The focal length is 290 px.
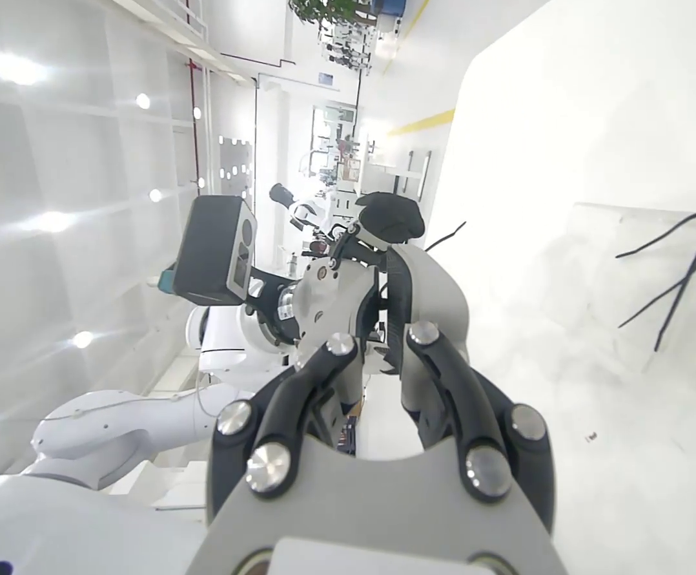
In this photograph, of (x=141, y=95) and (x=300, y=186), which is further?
(x=300, y=186)

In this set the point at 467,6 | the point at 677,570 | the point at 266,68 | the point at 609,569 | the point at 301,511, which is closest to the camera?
the point at 301,511

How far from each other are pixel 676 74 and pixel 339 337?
286 millimetres

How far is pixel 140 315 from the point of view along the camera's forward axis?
5.537m

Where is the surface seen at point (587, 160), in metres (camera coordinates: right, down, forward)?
(0.216, -0.114, 0.226)

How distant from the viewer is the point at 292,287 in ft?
0.856

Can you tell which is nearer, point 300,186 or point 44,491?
point 44,491

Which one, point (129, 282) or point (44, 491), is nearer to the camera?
point (44, 491)

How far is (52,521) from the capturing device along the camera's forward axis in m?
0.358

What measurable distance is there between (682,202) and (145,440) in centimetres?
70.1

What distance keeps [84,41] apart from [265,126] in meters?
3.021

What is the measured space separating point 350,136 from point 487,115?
6417 millimetres

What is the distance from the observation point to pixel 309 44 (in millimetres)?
5746

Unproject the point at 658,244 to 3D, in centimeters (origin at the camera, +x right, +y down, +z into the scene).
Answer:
(21.2, -2.9, 17.0)

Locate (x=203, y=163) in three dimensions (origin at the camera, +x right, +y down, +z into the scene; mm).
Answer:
(-3171, -2800, 6610)

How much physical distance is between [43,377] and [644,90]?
229.80 inches

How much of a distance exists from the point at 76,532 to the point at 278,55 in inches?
307.55

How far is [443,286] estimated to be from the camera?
101 mm

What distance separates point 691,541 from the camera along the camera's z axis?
15.1 cm

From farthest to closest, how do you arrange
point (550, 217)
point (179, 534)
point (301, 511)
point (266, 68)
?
1. point (266, 68)
2. point (179, 534)
3. point (550, 217)
4. point (301, 511)

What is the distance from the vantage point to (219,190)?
22.522 ft

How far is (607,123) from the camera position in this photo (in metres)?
0.209

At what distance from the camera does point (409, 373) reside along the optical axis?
3.58 inches
